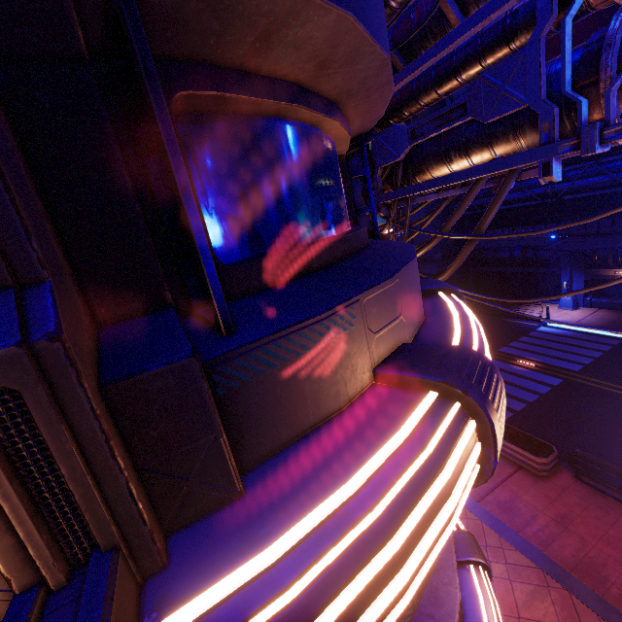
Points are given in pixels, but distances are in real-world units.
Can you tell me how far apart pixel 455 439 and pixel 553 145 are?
4845 mm

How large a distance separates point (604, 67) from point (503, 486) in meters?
12.6

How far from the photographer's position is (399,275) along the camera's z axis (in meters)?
2.55

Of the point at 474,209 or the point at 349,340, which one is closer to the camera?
the point at 349,340

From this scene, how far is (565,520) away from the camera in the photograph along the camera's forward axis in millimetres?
9906

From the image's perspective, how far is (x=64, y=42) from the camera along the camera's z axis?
1.34 m

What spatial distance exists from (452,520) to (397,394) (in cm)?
71

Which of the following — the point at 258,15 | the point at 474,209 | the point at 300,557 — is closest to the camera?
the point at 300,557

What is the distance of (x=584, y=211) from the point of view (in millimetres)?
22594

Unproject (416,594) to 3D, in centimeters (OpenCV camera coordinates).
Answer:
(96, 258, 283)

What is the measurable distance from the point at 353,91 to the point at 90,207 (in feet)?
8.24

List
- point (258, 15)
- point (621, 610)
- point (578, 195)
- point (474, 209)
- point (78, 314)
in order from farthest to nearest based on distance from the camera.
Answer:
point (474, 209) → point (578, 195) → point (621, 610) → point (258, 15) → point (78, 314)

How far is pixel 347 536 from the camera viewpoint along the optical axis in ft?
4.00

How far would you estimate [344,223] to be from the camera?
3.54m

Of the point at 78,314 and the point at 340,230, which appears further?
the point at 340,230

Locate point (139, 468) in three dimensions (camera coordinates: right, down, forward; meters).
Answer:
(-0.71, 0.65, 1.28)

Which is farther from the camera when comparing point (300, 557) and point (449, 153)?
point (449, 153)

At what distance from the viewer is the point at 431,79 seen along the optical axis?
6.13 metres

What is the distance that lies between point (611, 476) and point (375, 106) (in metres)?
15.0

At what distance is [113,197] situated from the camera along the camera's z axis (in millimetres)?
1562

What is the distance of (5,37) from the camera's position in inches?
49.2

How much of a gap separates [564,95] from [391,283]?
15.5 ft

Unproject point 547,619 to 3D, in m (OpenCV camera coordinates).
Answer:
(5.93, 7.73, 7.79)
